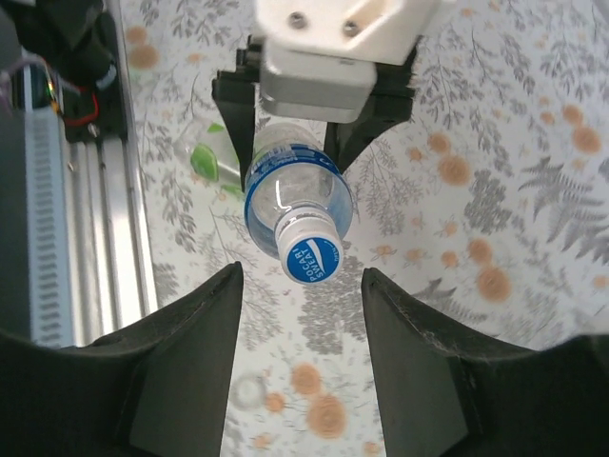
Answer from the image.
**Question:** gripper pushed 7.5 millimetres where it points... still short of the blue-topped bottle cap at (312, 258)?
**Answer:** Yes

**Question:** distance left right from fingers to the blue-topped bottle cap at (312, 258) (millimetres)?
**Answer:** Right 4 millimetres

